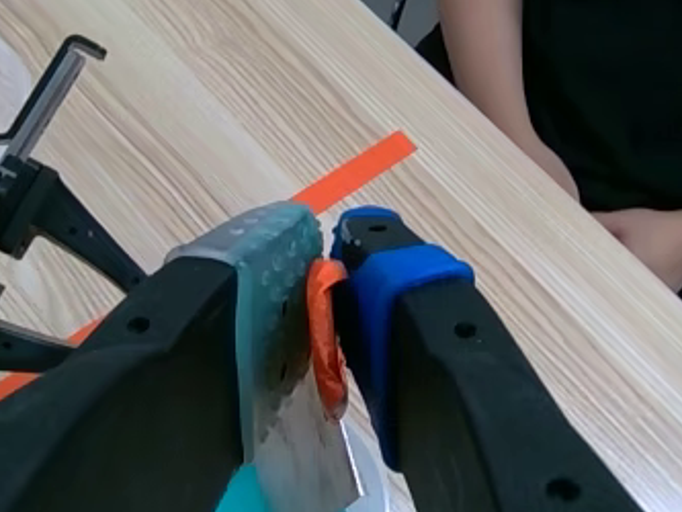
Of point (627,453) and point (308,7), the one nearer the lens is point (627,453).
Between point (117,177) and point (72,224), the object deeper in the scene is point (117,177).
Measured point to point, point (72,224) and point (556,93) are 0.531 m apart.
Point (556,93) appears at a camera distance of 0.702 m.
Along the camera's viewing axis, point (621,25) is 0.657 m out.
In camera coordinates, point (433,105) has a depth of 0.574 m.
